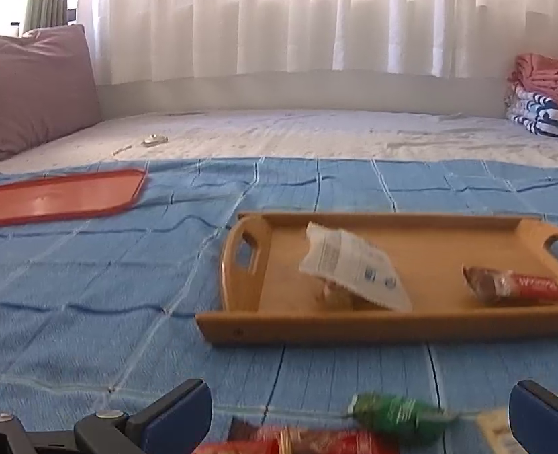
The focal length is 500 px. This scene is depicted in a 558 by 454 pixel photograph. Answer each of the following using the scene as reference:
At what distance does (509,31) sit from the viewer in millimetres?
1607

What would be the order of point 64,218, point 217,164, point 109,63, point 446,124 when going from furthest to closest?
point 109,63, point 446,124, point 217,164, point 64,218

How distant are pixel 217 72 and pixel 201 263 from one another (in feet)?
4.602

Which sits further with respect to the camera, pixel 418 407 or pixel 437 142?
pixel 437 142

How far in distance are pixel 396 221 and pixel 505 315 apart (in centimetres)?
24.9

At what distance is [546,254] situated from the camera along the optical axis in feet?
1.623

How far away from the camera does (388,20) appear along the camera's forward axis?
1.630 meters

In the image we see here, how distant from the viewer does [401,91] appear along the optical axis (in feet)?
5.639

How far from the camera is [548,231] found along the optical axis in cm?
51.9

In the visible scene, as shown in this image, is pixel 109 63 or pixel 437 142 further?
pixel 109 63

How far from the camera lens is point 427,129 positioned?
139.1cm

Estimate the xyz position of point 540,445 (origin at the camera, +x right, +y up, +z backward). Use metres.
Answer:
(0.064, -0.054, -0.104)

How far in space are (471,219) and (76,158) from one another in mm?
947

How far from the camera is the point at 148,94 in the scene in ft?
5.953

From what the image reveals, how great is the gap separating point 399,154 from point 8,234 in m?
0.794

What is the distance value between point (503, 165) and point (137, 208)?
2.187 ft

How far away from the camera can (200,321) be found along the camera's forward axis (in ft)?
1.218

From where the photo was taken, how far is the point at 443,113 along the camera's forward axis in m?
1.732

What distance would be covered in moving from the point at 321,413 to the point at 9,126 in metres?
1.374

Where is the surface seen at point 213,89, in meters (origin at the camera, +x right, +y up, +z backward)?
(-0.251, 0.501, -1.793)

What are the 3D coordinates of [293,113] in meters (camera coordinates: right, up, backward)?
(0.041, 0.385, -1.679)

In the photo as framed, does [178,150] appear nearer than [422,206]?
No

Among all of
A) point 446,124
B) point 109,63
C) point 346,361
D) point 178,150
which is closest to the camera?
point 346,361
